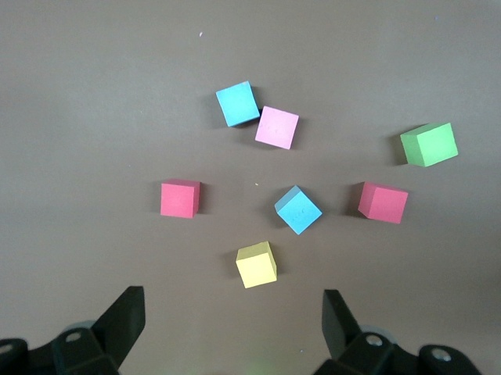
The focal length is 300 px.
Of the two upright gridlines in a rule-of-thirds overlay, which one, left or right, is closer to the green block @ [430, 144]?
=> right
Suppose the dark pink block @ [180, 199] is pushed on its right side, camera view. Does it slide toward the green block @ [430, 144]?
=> no
